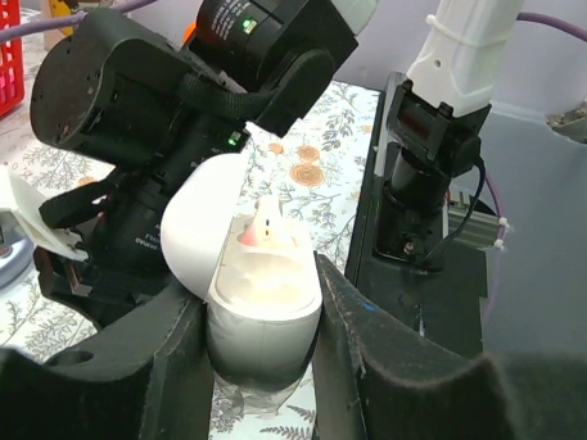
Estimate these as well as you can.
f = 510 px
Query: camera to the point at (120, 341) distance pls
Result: Looks like 0.080 metres.
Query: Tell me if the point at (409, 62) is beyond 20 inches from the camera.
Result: yes
